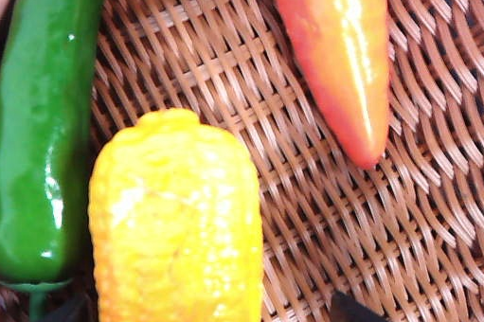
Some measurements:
> Toward the corn: does the brown wicker basket located at (406,235) go closer to the camera or farther from the camera?
closer
> Is the corn found to the left or right of the green pepper in this wrist-cam image?
right
> The carrot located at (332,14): which way does the brown wicker basket located at (406,235) have to move to get there, right or left?
left
